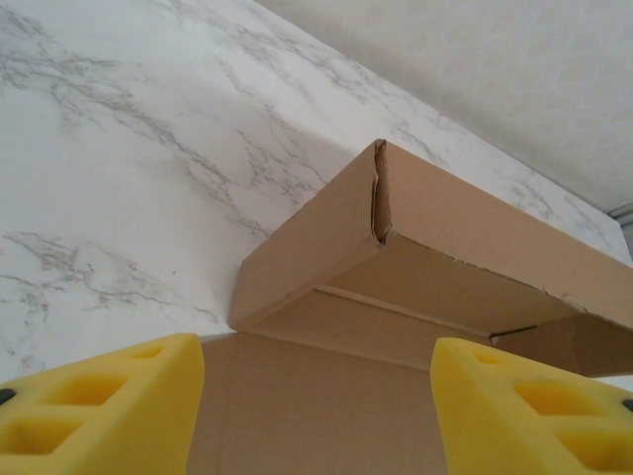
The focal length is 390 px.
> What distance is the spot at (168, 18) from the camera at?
Somewhere near 0.348 m.
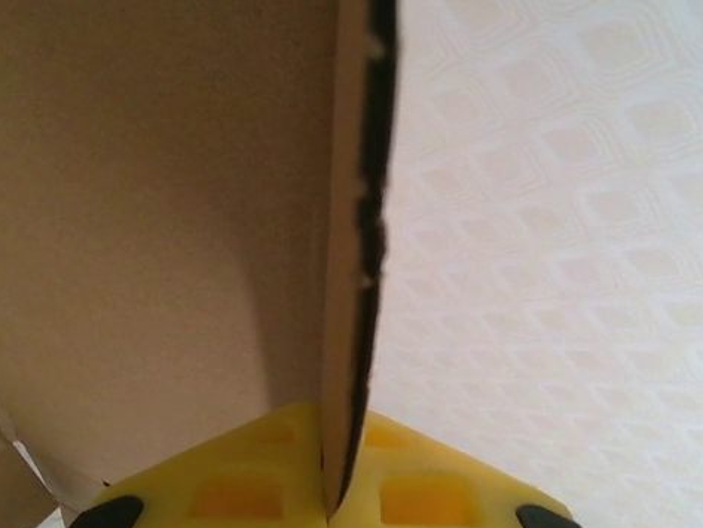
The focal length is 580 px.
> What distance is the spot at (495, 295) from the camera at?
Somewhere near 0.465 m.
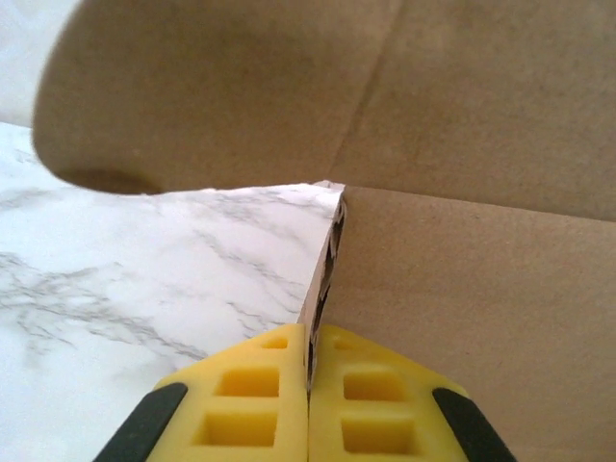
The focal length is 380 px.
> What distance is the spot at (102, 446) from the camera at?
Somewhere near 0.207 m.
